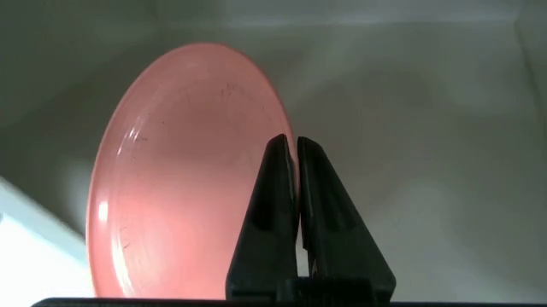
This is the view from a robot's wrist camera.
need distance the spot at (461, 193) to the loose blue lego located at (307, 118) I can't find the loose blue lego in this picture.
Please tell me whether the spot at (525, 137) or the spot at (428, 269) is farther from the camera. The spot at (525, 137)
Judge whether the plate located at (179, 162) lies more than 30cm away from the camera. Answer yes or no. No
